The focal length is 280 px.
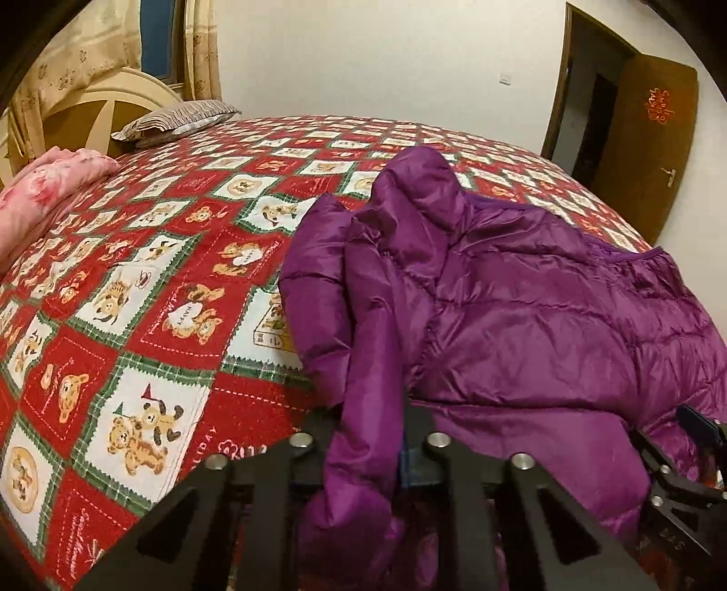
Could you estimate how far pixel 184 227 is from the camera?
0.830ft

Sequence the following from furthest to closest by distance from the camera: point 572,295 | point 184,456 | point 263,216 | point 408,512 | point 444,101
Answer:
point 444,101 → point 263,216 → point 572,295 → point 184,456 → point 408,512

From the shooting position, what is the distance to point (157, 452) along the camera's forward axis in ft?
0.333

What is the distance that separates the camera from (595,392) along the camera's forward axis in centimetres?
10.5

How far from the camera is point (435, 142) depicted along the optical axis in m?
0.619

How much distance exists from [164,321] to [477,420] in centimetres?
20.3

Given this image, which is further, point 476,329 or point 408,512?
point 476,329

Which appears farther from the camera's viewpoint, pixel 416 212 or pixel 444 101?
pixel 444 101

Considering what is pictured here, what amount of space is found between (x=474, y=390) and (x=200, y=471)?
10.8cm

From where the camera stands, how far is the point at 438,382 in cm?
11.8

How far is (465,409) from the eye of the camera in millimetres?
111

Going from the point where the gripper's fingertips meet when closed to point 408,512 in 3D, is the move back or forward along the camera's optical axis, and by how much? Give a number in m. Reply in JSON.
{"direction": "back", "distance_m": 0.053}

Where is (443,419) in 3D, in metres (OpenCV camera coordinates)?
(0.033, 0.045, 0.109)

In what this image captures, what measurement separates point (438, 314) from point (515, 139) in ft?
7.481

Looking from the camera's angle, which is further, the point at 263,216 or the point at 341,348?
the point at 263,216

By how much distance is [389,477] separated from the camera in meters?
0.070

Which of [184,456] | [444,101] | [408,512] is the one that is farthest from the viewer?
[444,101]

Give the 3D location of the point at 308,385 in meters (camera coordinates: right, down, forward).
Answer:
(-0.031, 0.038, 0.144)

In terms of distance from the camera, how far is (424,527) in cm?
8.0

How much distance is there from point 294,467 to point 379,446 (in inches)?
0.98

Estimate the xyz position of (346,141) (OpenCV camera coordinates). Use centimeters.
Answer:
(-4.5, -38.3, 53.7)

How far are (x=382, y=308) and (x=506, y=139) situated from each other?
227.6 cm

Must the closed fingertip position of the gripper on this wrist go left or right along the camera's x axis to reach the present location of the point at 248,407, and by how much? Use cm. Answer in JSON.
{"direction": "left", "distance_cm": 6.1}

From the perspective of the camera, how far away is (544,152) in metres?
1.633

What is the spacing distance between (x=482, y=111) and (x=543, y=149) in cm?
60.9

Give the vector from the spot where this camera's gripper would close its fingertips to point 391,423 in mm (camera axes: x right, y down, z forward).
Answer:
(8, -2, -51)

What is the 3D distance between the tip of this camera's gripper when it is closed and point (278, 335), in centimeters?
6.7
